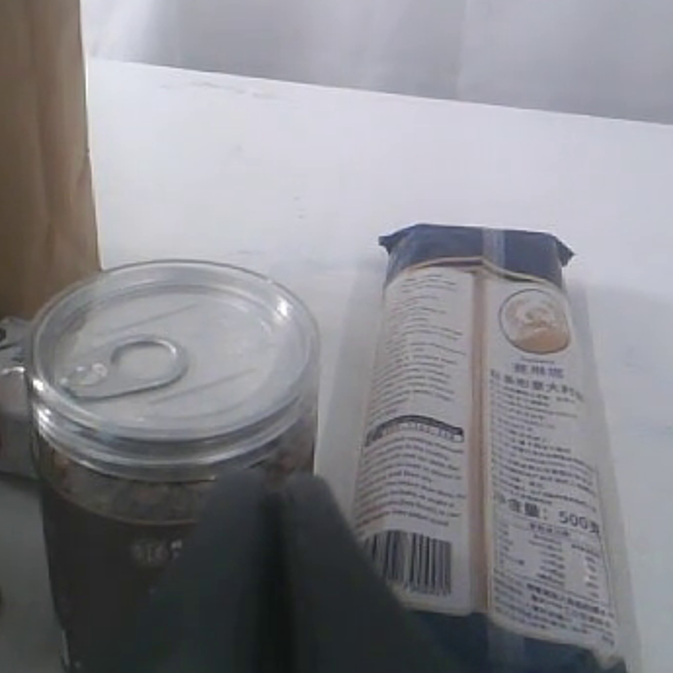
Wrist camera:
**Question:** Which side border of the image, right or left, has less space between it and the long packet seen at <482, 525>?
**Answer:** right

**Question:** Suppose a half-photo thumbnail must include the long packet seen at <482, 525>. Which half, left or right, should it show?
**Answer:** right

